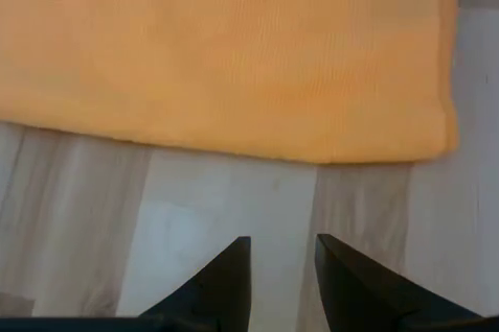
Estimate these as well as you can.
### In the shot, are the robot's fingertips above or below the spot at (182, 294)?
above

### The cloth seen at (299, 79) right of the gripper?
yes

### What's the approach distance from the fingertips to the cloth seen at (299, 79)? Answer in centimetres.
9.6 cm

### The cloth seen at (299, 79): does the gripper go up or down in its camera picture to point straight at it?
up

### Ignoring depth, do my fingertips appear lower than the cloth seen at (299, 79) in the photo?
yes

